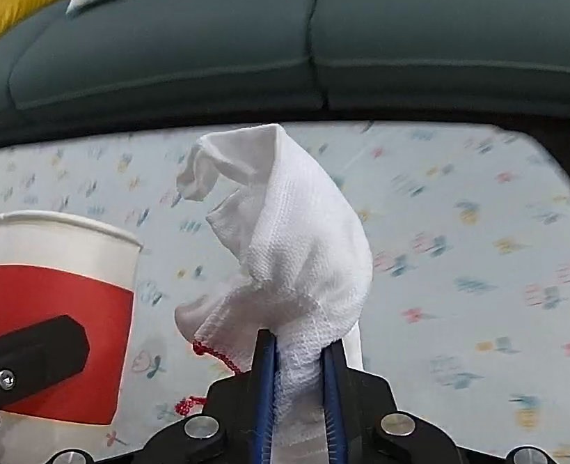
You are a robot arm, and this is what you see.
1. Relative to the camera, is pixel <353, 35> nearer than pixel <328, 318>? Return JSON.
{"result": false}
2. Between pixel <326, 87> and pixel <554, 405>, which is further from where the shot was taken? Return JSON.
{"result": "pixel <326, 87>"}
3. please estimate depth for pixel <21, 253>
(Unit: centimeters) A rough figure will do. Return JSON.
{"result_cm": 12}
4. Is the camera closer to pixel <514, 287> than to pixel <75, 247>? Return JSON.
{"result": false}
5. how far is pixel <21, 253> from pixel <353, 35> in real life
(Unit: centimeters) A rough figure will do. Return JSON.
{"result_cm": 63}
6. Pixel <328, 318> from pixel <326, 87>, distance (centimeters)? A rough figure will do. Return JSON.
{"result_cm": 67}
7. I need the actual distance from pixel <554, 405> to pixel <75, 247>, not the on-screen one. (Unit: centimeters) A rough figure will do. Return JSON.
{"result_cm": 23}
